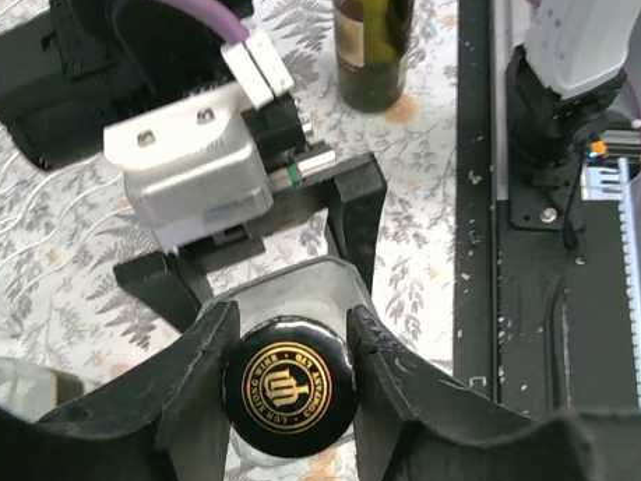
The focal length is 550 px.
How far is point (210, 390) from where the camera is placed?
10.9 centimetres

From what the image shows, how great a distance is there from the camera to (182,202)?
0.536 ft

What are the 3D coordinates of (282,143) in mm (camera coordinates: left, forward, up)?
(12, 172, 31)

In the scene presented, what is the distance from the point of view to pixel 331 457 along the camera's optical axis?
0.491 m

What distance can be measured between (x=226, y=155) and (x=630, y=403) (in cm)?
47.7

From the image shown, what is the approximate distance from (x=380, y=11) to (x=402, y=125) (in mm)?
155

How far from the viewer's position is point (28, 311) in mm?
560

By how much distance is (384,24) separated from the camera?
48.6 centimetres

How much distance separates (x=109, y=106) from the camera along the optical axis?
255 mm

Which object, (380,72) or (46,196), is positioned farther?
(46,196)

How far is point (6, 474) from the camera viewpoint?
0.041 meters

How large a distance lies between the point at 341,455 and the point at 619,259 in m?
0.324

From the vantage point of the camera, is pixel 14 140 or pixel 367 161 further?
pixel 14 140

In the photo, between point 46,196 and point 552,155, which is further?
point 46,196

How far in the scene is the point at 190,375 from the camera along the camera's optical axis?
3.68 inches

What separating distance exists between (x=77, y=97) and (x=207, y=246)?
0.091 metres

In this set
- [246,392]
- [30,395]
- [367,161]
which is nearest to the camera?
[246,392]

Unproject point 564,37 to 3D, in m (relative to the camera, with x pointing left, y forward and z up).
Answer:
(-0.173, 0.392, 0.144)

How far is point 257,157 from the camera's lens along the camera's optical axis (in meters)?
0.166

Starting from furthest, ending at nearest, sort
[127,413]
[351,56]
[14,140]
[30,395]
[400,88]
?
[400,88], [351,56], [30,395], [14,140], [127,413]

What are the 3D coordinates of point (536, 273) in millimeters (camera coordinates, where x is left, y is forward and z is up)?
(-210, 536, -32)

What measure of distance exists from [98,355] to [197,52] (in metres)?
0.414

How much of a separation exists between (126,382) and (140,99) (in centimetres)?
20.2
